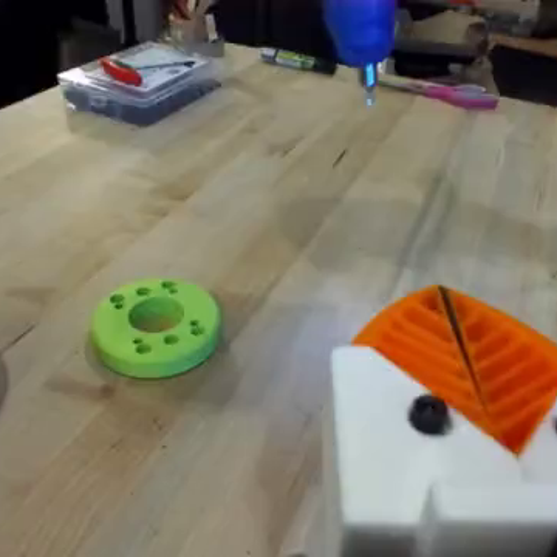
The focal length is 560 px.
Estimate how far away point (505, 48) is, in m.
1.869
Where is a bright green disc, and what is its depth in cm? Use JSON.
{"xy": [158, 317], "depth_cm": 41.0}
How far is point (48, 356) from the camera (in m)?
0.383
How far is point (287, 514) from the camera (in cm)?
30.5
